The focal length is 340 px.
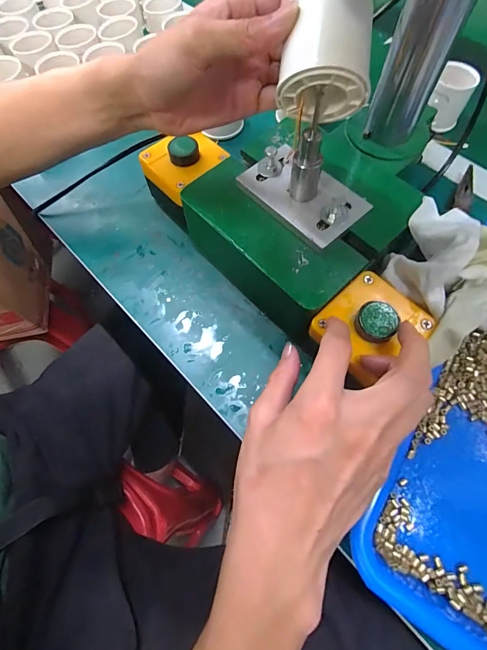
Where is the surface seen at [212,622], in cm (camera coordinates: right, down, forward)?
(-1.5, 14.6, 17.6)

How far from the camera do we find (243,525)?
0.599 ft

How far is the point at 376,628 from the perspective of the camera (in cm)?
23.2

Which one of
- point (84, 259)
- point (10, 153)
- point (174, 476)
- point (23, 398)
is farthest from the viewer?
point (174, 476)

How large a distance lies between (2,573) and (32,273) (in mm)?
436

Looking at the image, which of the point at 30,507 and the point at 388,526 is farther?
the point at 30,507

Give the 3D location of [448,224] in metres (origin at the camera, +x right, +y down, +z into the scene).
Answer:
(0.156, -0.077, 0.253)

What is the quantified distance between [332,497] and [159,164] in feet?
0.990

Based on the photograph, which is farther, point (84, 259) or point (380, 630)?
point (84, 259)

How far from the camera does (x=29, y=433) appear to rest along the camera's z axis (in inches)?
16.16

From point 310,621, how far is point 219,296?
0.767 feet

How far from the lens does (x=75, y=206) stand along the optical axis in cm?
36.8

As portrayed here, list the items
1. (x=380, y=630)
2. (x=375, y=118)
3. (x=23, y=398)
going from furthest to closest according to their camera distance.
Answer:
(x=23, y=398) → (x=375, y=118) → (x=380, y=630)

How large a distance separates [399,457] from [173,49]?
313 millimetres

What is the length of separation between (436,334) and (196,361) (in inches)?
7.35

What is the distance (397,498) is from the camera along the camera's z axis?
249mm

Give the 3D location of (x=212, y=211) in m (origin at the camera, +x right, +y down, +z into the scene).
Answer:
(-0.027, -0.100, 0.288)

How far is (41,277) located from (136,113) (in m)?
0.458

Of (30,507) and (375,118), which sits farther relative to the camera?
(30,507)

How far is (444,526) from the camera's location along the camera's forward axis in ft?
0.797

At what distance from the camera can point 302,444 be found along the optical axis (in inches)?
6.94

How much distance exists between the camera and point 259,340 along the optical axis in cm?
30.1

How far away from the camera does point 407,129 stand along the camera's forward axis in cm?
29.4
